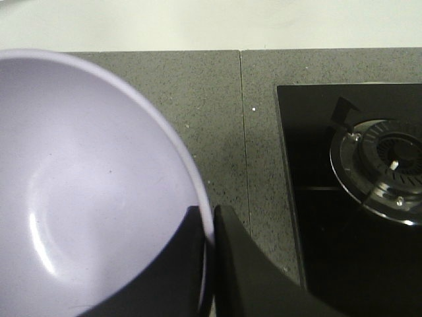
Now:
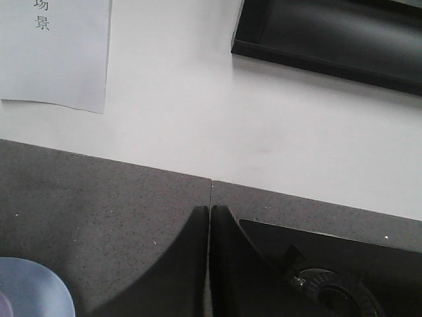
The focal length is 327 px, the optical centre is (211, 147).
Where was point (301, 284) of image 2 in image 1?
[355, 139]
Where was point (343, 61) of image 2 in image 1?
out of view
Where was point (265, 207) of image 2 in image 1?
[305, 68]
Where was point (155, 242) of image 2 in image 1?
[188, 126]
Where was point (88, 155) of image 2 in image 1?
[100, 51]
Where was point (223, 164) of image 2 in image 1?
[249, 28]
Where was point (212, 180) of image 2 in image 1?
[240, 51]
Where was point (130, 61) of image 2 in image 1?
out of view
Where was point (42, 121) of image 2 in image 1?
[39, 22]
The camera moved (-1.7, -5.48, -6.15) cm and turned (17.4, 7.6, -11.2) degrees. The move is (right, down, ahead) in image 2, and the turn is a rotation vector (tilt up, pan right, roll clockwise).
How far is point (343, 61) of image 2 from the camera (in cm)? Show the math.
In image 1: out of view, so can't triangulate
Depth by eye ≈ 50.8 cm
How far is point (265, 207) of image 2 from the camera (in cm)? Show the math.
In image 1: (305, 68)
Lens distortion: small
Corrected for the turn = (305, 68) rotated by (-17.4, -7.6, 11.2) degrees = (262, 184)
Disparity in y = 184 − 207 = -23 px
Pixels from centre = 184 − 147 = 37 px
Depth = (focal length × move down − pixels from centre × move ahead) / disparity = (327 × (-5.48) − 37 × (-6.15)) / (-23) = (-1791.96 − (-227.55)) / (-23) = -1564.41 / (-23) = 68.0 cm
